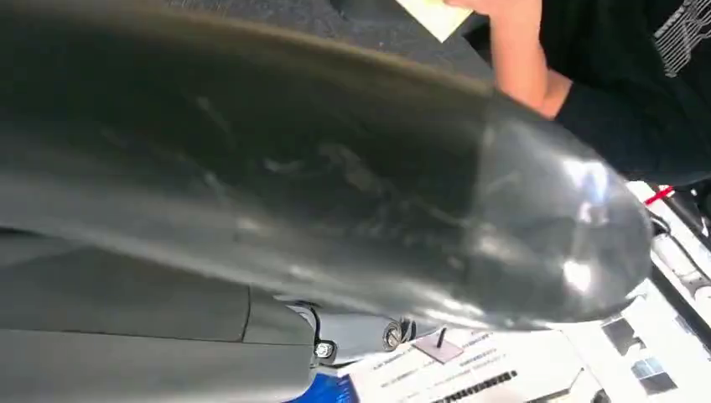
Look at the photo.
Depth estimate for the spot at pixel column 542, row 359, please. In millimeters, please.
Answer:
4778mm
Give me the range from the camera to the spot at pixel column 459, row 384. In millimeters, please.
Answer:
5101mm
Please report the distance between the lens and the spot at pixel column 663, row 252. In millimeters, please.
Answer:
1435mm
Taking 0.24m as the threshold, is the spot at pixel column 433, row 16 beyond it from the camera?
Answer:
yep
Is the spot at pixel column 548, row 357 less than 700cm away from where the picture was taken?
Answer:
yep
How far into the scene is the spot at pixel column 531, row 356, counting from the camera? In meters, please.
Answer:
4.779m
